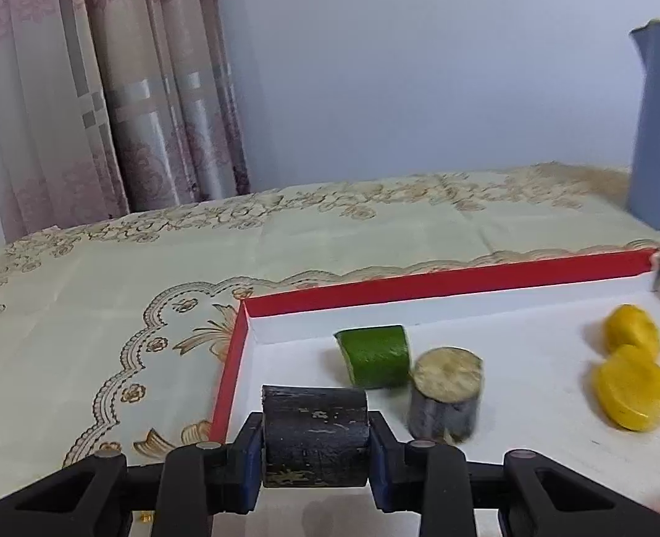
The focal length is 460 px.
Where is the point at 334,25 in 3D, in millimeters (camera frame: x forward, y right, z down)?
(1076, 15, -627)

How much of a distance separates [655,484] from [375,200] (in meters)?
0.40

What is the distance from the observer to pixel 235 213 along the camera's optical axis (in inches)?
20.76

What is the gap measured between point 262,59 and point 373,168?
16.88 inches

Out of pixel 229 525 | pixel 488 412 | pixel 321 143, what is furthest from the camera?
pixel 321 143

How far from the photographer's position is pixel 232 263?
41.2 centimetres

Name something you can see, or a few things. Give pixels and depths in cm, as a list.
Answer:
- red tray [442, 282]: 29.2 cm

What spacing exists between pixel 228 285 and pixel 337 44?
0.94 metres

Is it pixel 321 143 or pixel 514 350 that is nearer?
pixel 514 350

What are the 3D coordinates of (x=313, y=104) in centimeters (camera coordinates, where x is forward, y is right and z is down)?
(119.1, -4.2, -44.1)

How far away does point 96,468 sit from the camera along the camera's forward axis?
0.08 meters

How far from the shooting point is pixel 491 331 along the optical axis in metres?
0.28

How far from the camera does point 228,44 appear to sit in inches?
45.93

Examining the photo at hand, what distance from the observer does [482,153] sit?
112.8cm

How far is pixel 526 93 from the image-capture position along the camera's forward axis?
1028 mm

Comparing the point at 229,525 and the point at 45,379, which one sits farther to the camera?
the point at 45,379

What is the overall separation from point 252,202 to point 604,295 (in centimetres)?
40.0

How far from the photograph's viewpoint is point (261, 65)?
1176mm
